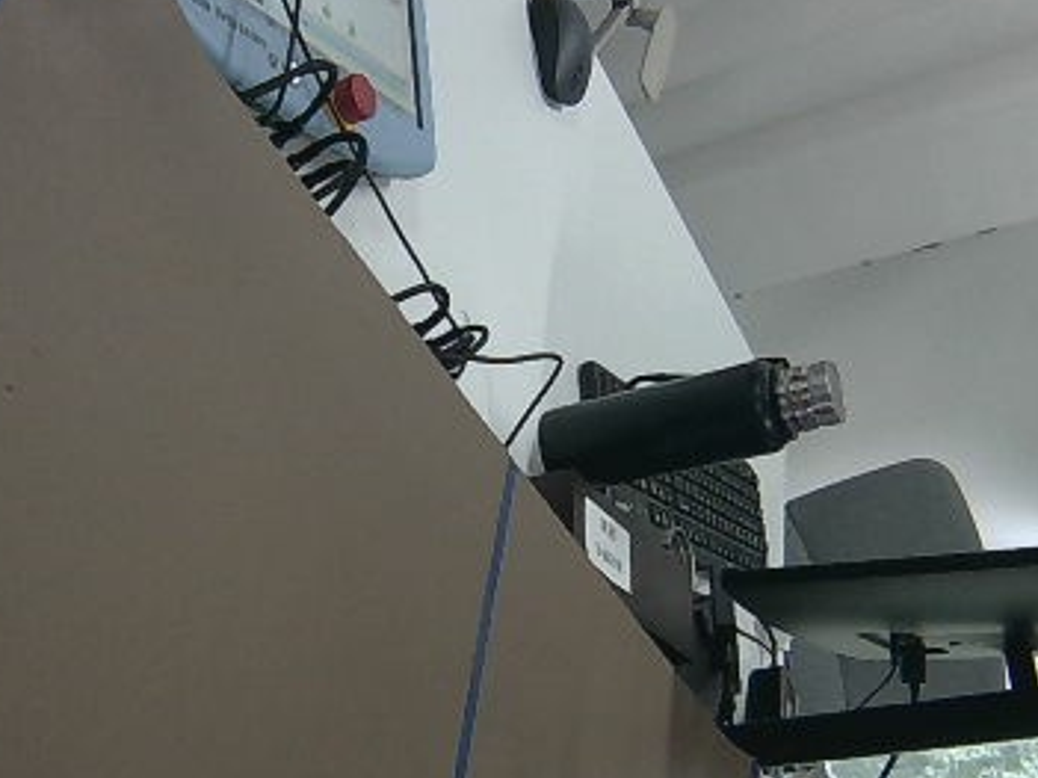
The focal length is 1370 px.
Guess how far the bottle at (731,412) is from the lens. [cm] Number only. 101.2
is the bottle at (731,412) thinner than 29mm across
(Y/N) N
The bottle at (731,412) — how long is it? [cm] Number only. 22.5
